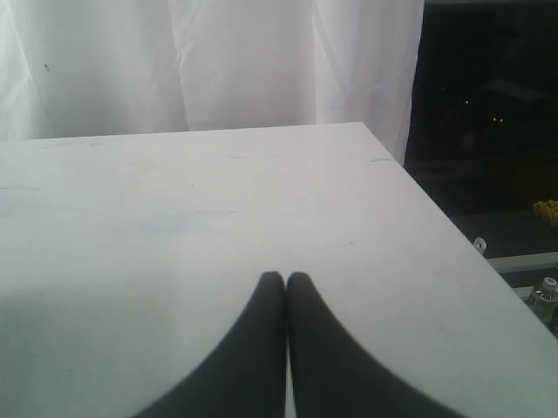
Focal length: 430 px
The depth of point (312,270) is 0.41 m.
The distance from point (115,299) to point (556,119) is 1.83 m.
The estimated depth of point (556,119) from the camera is 1.69 m.
From the lens, point (445,198) is about 2.03 m away.
From the viewpoint of this photo, point (157,304) is 0.37 m away.
